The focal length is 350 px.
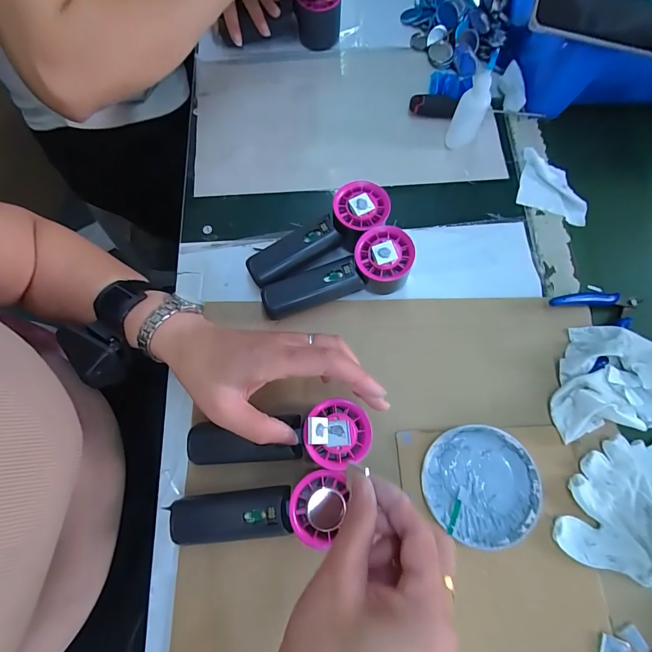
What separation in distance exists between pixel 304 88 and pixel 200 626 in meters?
0.589

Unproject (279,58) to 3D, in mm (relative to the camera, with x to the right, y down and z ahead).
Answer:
(-64, -368, 483)

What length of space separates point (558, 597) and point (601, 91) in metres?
0.565

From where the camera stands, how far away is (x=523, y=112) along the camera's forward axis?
0.445 meters

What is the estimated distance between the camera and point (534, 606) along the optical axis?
29.8cm

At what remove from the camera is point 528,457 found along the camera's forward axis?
1.055ft

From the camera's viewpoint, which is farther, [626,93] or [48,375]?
[626,93]

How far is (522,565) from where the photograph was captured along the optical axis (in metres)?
0.308

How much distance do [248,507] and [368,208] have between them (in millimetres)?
295

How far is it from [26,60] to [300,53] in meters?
0.322

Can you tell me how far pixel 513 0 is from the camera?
46.9 centimetres

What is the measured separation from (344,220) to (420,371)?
0.174m

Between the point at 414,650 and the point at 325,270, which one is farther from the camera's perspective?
the point at 325,270

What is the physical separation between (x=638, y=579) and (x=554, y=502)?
0.088 metres

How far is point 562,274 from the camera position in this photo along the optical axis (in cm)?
39.3

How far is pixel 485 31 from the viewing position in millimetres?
469

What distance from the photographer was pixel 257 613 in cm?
29.6

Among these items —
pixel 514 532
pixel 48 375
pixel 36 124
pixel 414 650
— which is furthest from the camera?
pixel 36 124

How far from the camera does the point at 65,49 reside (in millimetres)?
284

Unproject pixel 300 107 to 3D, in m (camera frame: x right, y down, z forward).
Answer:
(-0.033, -0.280, 0.451)

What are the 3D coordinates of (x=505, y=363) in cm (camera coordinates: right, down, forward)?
(18.4, 3.9, 36.2)

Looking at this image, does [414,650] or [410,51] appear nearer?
[414,650]

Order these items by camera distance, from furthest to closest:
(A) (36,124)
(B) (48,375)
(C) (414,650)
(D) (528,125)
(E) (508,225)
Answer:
(A) (36,124), (D) (528,125), (E) (508,225), (B) (48,375), (C) (414,650)
